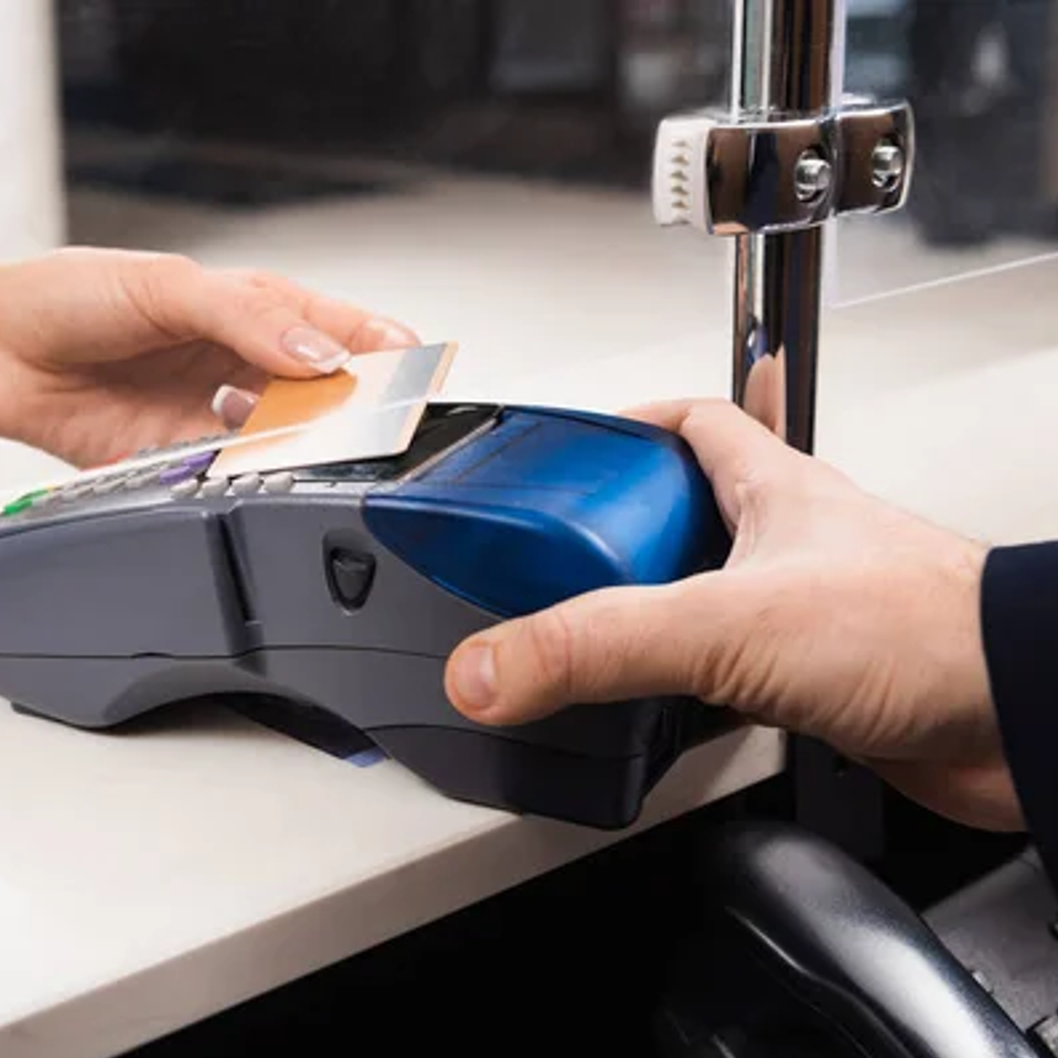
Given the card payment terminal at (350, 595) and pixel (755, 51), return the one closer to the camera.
card payment terminal at (350, 595)
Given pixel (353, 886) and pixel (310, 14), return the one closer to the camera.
pixel (353, 886)
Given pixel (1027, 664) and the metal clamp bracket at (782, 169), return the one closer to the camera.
pixel (1027, 664)
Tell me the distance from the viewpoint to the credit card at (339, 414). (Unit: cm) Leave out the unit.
69
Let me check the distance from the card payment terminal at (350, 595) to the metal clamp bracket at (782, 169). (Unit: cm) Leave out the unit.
19
